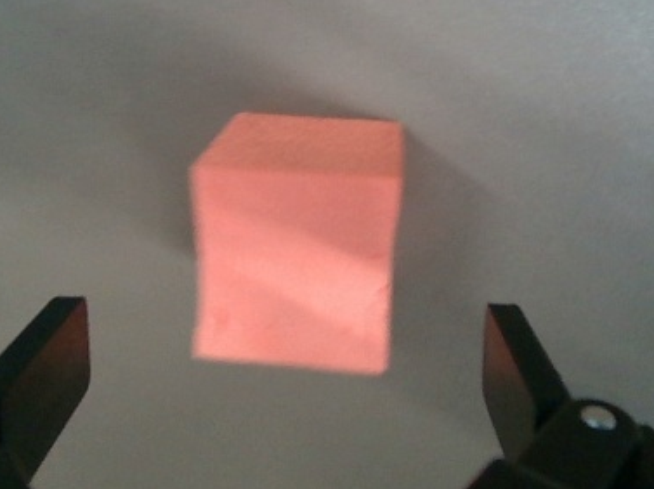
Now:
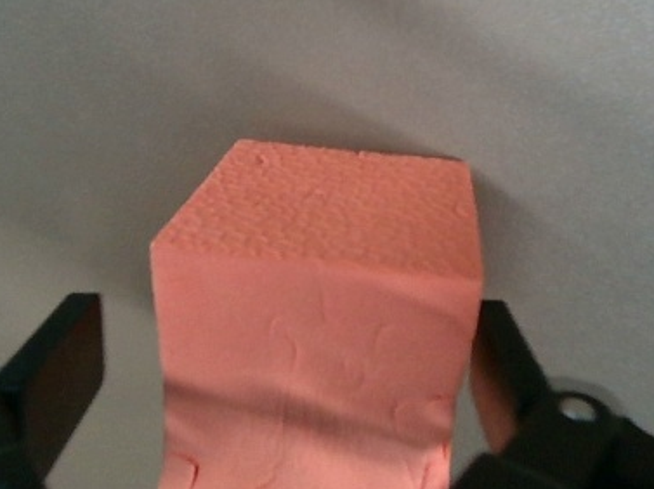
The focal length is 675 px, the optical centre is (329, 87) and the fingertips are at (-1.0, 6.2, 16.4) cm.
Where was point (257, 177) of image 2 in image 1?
[254, 132]
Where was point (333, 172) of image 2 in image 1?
[306, 129]
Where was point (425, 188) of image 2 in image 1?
[371, 137]
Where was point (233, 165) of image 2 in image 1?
[235, 125]
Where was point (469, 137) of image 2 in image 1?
[402, 107]
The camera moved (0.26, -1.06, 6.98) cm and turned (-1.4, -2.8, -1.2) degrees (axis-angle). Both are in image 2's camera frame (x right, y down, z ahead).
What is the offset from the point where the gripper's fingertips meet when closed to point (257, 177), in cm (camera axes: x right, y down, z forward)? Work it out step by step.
Match in image 1: (254, 132)
Lens distortion: small
Without the rotation = (254, 132) rotated by (1.4, 2.8, 1.2) degrees = (287, 114)
Shift in y = 114 - 177 = -63 px
Pixels from centre = 114 - 87 = 27 px
Depth = (focal length × move down - pixels from centre × move ahead) / shift = (675 × (-1.06) - 27 × 6.98) / (-63) = (-715.5 - 188.46) / (-63) = -903.96 / (-63) = 14.3 cm
Right of the camera = (x - centre x) × depth / focal length = (257 - 329) × 14.3 / 675 = -1.5 cm
Down from the camera = (y - centre y) × depth / focal length = (177 - 87) × 14.3 / 675 = 1.9 cm
Offset = (right, down, depth) - fingertips = (-1.5, 1.9, 14.3) - (-1.0, 6.2, 16.4) = (-0.5, -4.3, -2.1) cm
Between the fingers? no
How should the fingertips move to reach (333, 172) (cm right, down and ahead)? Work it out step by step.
Match in image 1: (306, 129)
Lens distortion: small
Without the rotation = (306, 129) rotated by (1.4, 2.8, 1.2) degrees = (338, 112)
Shift in y = 112 - 172 = -60 px
Pixels from centre = 112 - 87 = 25 px
Depth = (focal length × move down - pixels from centre × move ahead) / shift = (675 × (-1.06) - 25 × 6.98) / (-60) = (-715.5 - 174.5) / (-60) = -890 / (-60) = 14.8 cm
Right of the camera = (x - centre x) × depth / focal length = (333 - 329) × 14.8 / 675 = 0.1 cm
Down from the camera = (y - centre y) × depth / focal length = (172 - 87) × 14.8 / 675 = 1.9 cm
Offset = (right, down, depth) - fingertips = (0.1, 1.9, 14.8) - (-1.0, 6.2, 16.4) = (1.1, -4.3, -1.6) cm
Between the fingers? no
